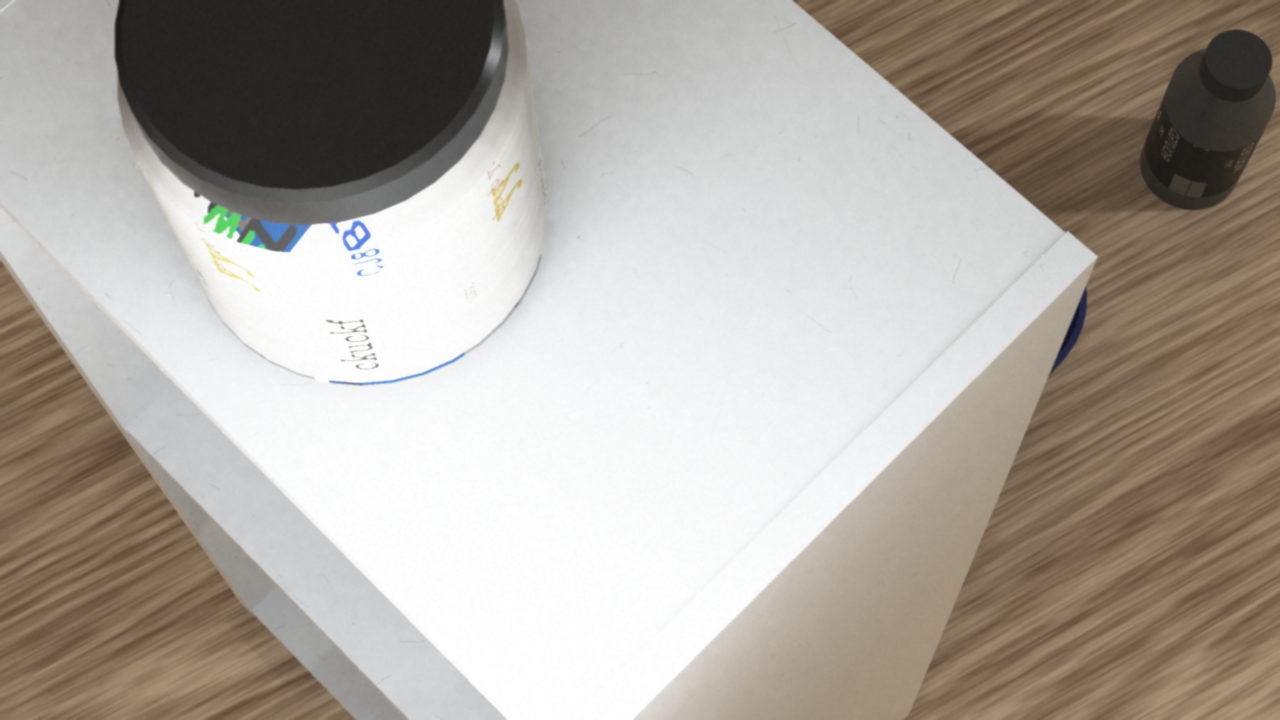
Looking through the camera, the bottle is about 106.7 centimeters away.
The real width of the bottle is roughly 4.8 centimeters.
